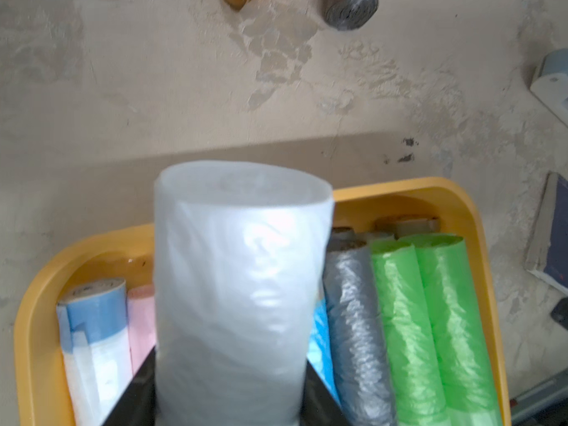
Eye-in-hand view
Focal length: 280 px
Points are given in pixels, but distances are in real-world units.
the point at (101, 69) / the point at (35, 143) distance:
78 millimetres.
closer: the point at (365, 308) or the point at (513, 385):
The point at (365, 308).
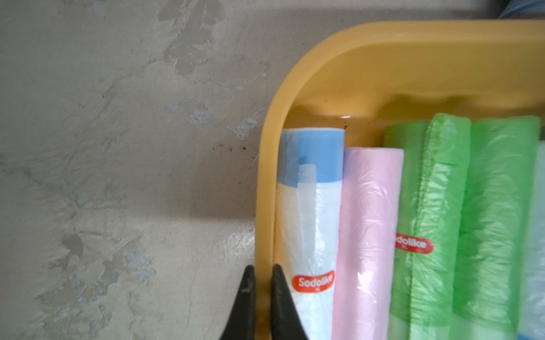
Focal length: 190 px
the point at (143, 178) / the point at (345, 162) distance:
150 millimetres.
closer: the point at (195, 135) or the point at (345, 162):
The point at (345, 162).
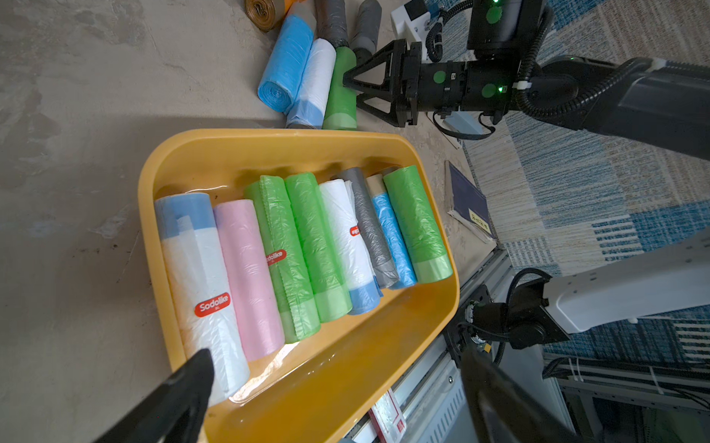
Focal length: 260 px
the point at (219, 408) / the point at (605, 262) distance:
801 millimetres.
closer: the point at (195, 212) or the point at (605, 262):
The point at (195, 212).
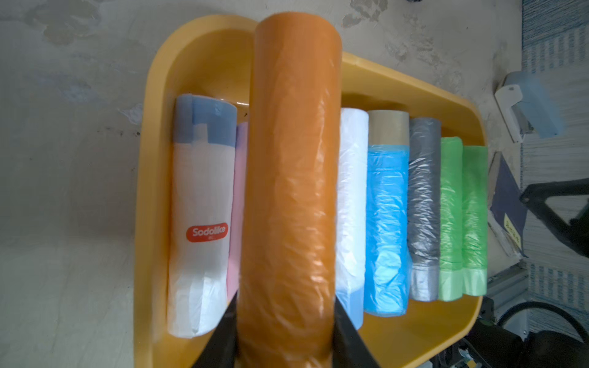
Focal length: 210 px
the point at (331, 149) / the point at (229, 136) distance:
93 millimetres.
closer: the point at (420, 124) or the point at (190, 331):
The point at (190, 331).
